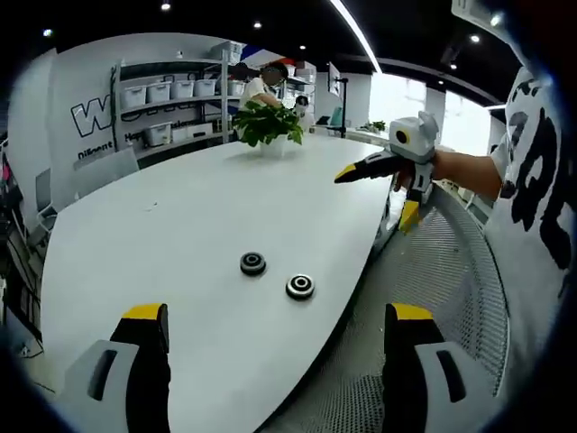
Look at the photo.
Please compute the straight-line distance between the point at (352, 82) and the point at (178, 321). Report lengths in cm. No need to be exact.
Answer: 598cm
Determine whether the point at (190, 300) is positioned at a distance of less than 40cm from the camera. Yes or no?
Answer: Yes
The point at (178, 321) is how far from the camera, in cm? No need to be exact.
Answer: 22cm
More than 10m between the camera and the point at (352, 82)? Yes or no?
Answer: No
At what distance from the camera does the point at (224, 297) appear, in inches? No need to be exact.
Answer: 11in
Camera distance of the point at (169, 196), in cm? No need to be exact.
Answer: 56cm
